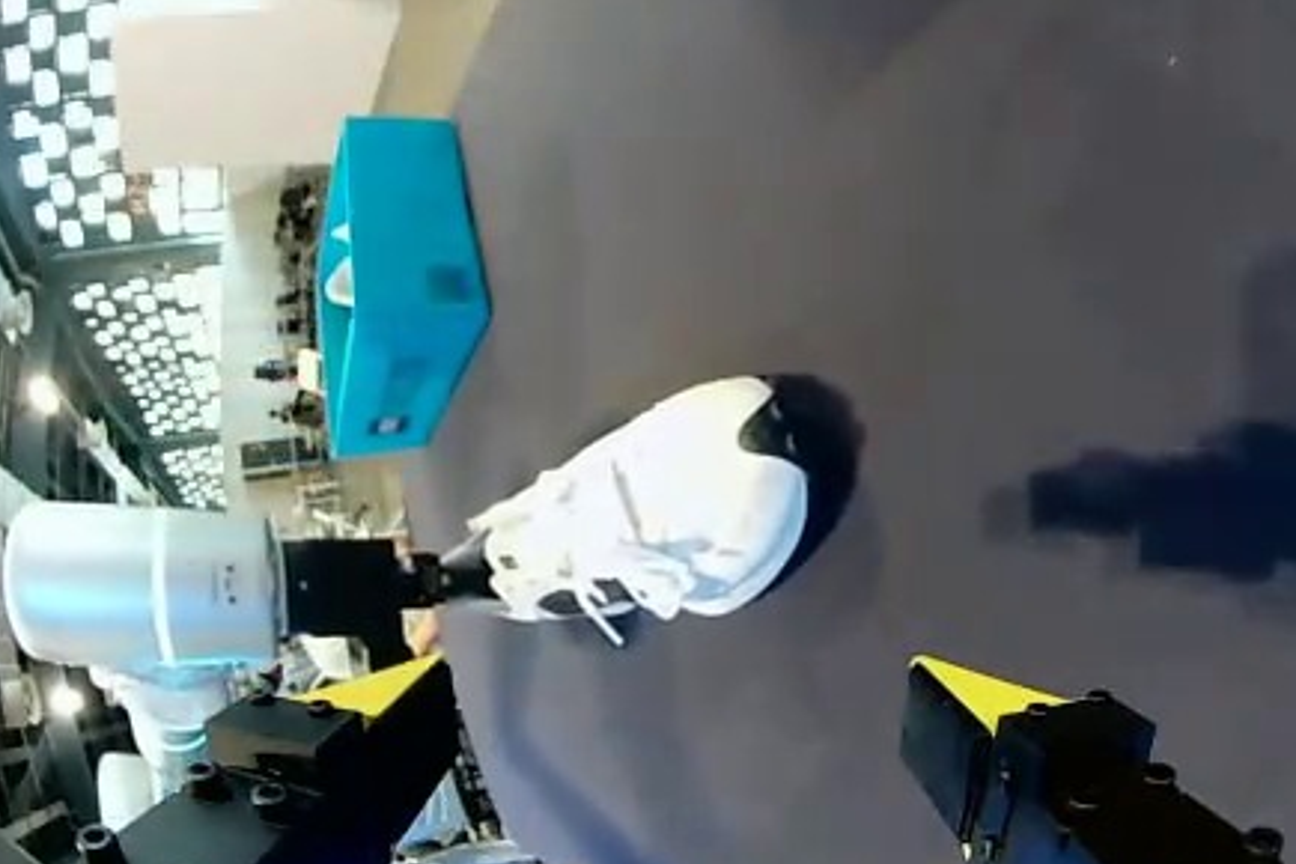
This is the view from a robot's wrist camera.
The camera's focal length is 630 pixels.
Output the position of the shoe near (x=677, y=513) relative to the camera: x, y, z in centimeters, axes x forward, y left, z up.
27.1, 0.2, -3.2

